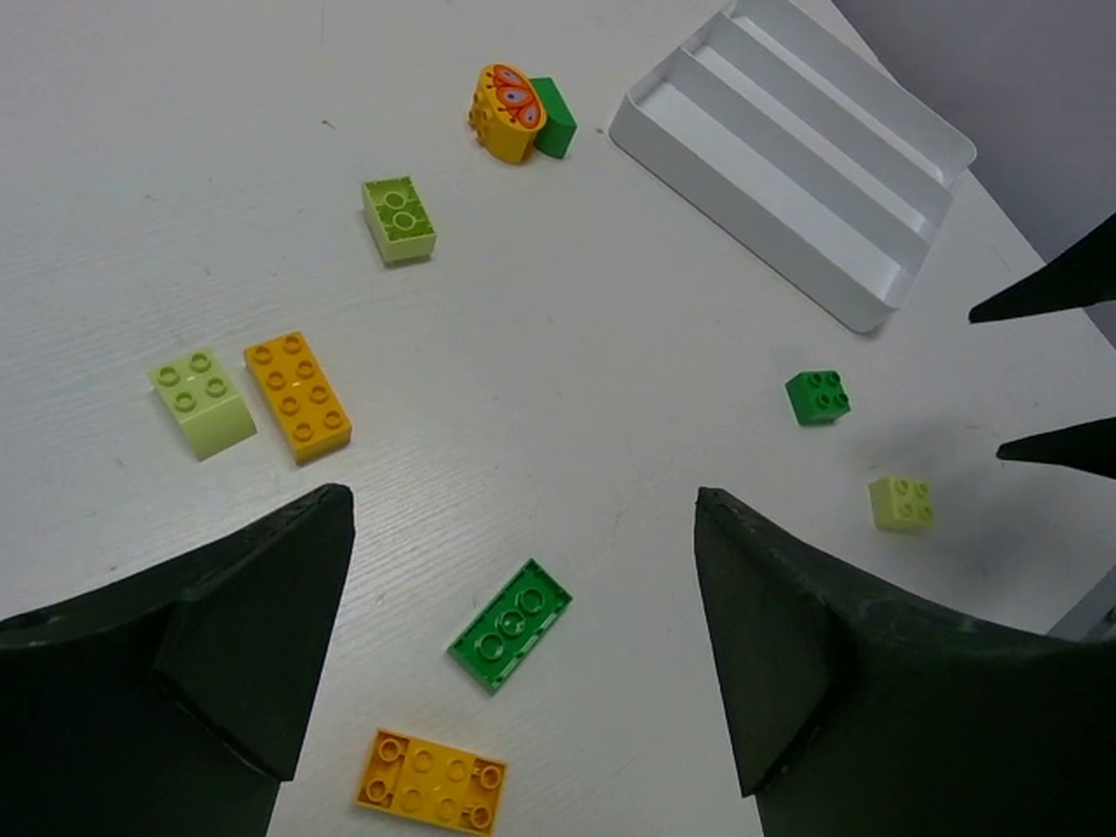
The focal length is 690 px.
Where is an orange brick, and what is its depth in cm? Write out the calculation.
Position in the image: (433, 780)
Edges: (367, 767), (498, 801)
Apparent span = sqrt((498 - 367)^2 + (801 - 767)^2) = 135 px
Actual span: about 6.2 cm
Depth = focal length * actual span / apparent span = 690 * 6.2 / 135 = 31.7 cm
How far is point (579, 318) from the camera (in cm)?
45.5
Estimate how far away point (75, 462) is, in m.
0.328
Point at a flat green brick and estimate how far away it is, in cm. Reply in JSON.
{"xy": [511, 625], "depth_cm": 35.5}
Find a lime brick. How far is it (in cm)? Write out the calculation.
Position in the image: (203, 401)
Edges: (177, 359), (229, 446)
Apparent span = sqrt((229 - 177)^2 + (446 - 359)^2) = 101 px
Actual span: about 5.0 cm
Depth = focal length * actual span / apparent span = 690 * 5.0 / 101 = 34.2 cm
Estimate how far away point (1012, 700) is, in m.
0.047
